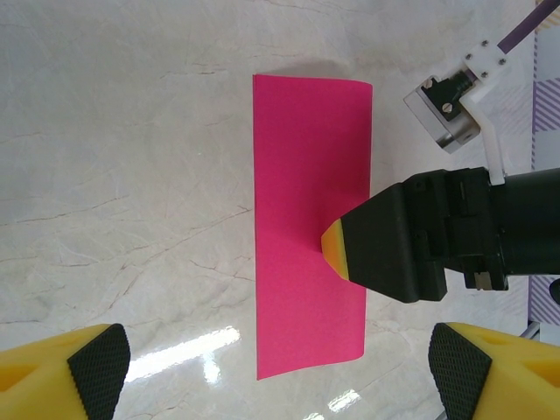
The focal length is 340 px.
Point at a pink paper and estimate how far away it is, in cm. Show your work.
Location: (311, 122)
Edges: (313, 79), (313, 365)
Apparent span = 365 − 79 = 286 px
Real span ≈ 20.4 cm
Depth = focal length × real span ÷ apparent span = 340 × 20.4 ÷ 286 = 24.3 cm
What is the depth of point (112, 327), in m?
0.086
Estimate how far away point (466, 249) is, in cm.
16.7
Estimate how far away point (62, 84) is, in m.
0.144
